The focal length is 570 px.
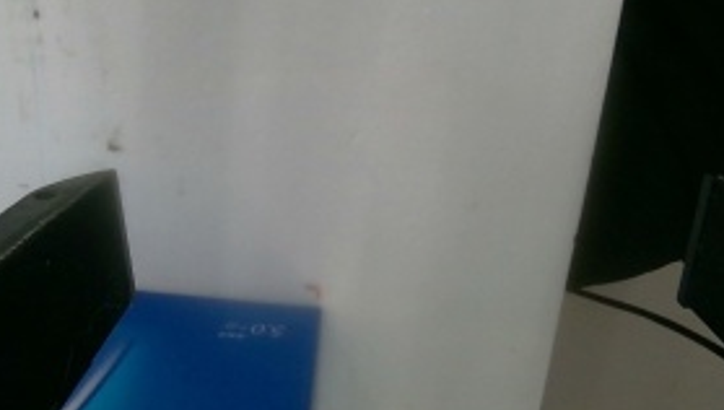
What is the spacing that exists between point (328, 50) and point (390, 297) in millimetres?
145

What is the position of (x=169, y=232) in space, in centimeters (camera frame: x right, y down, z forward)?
(-10.8, 1.5, 31.6)

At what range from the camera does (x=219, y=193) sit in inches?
12.14

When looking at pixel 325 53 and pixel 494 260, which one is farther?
pixel 494 260

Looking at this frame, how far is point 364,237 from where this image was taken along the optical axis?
12.56 inches

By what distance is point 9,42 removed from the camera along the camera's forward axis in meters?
0.279

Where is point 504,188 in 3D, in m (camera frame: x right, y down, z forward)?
(0.078, -0.009, 0.310)

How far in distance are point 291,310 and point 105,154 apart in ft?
0.443

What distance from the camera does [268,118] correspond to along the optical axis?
294mm

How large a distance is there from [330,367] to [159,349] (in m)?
0.109

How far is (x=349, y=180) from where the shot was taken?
307 millimetres

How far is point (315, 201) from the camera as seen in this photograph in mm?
311

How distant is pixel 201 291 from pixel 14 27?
0.172 meters

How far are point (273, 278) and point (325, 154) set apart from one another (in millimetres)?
81

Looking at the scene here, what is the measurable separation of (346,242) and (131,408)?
5.33 inches

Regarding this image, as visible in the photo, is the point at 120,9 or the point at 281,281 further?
the point at 281,281

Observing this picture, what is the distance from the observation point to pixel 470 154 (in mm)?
303

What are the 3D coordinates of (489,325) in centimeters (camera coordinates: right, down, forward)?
(7.5, 7.1, 34.1)

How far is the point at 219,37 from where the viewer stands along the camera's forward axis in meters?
0.279

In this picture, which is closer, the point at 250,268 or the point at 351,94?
the point at 351,94

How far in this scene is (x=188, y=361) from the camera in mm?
275
